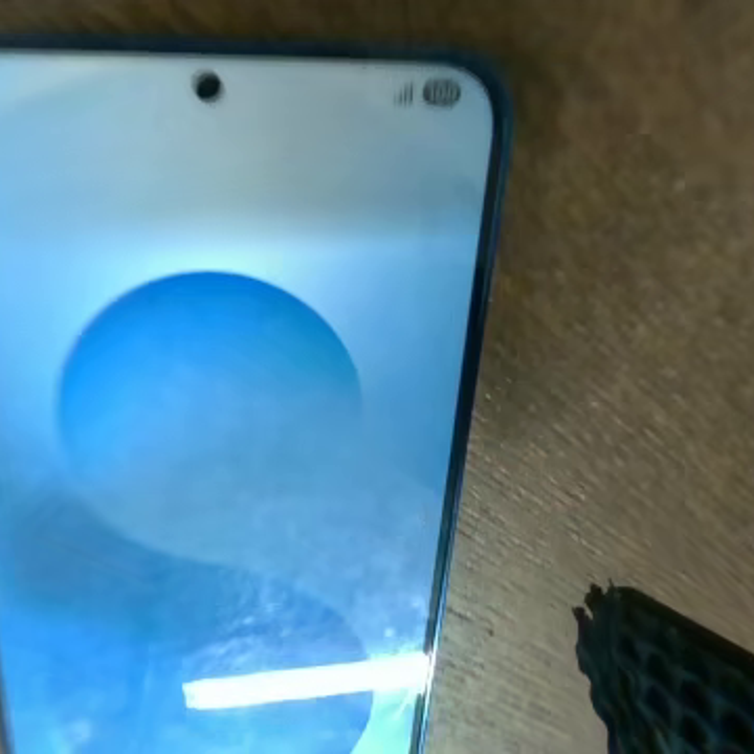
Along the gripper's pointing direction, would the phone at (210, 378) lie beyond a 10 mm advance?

Yes.

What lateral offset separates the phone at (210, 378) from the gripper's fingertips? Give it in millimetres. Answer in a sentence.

The sideways correction needed to align the end effector with the phone at (210, 378) is 10 mm to the left.

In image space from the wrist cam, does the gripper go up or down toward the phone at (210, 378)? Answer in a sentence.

Seen from the hand camera, aiming at the phone at (210, 378) calls for a shift up.

